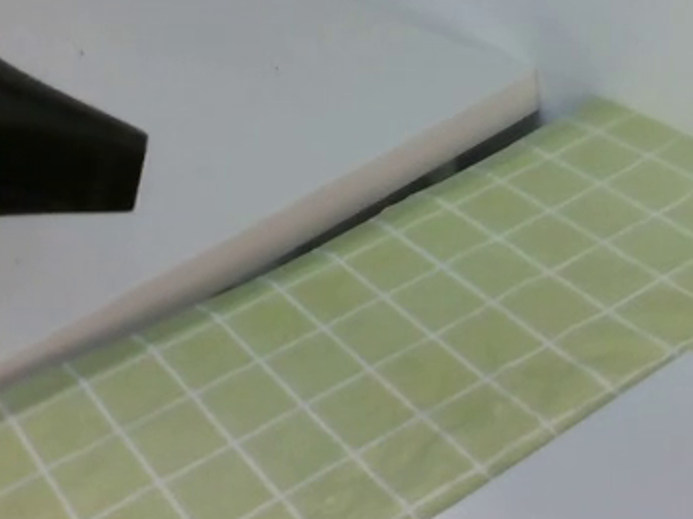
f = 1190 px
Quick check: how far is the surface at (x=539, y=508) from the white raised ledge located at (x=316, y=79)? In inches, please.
Around 19.1 inches
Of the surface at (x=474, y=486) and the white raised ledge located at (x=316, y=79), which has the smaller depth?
The surface at (x=474, y=486)
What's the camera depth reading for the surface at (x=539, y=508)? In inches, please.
Around 19.9 inches
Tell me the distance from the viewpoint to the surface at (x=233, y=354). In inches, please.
Around 25.5 inches
